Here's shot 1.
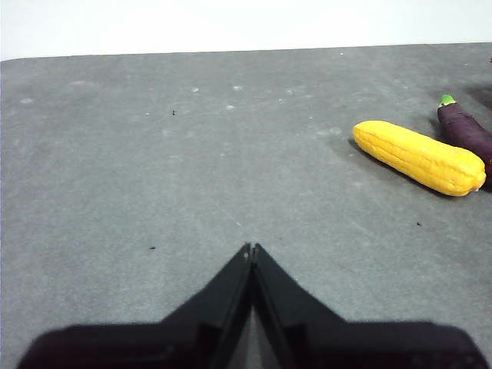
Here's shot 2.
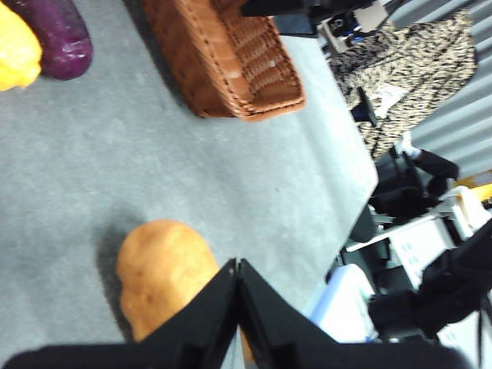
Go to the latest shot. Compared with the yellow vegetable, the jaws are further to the right in the image.
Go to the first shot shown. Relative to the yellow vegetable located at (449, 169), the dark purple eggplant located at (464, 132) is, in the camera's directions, 4.4 centimeters right, 4.0 centimeters up and 5.2 centimeters forward.
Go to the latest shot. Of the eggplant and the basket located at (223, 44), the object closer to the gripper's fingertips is the eggplant.
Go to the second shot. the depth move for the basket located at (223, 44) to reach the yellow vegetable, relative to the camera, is closer
